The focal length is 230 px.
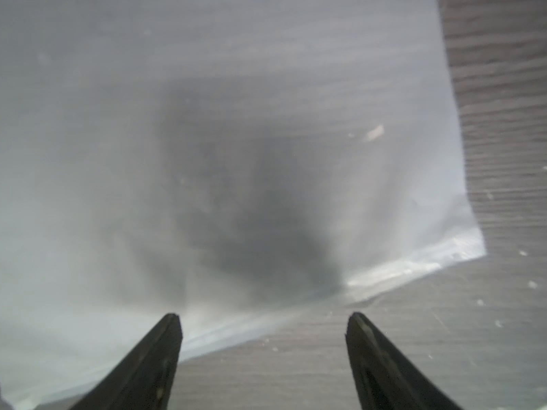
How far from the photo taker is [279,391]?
126 mm

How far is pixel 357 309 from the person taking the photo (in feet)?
0.358

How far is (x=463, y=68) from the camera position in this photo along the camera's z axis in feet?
0.253

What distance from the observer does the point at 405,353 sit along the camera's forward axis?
11.9cm

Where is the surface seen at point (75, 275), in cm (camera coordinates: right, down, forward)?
(-8.6, 2.9, 9.5)

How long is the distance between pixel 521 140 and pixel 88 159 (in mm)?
155

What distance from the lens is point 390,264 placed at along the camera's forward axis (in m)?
0.102

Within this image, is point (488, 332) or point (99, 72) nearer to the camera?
point (99, 72)

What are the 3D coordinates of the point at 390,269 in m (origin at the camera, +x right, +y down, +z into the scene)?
(0.049, 0.026, 0.102)

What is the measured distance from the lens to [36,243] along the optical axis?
89 millimetres

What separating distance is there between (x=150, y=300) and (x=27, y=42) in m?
0.098

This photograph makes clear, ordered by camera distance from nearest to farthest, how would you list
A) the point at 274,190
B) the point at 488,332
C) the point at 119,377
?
the point at 119,377 < the point at 274,190 < the point at 488,332

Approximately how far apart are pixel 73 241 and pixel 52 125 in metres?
0.043

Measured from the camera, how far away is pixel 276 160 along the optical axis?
0.275 feet

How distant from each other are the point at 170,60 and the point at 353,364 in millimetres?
123

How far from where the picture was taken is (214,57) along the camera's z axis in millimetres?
71

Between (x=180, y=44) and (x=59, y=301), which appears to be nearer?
(x=180, y=44)
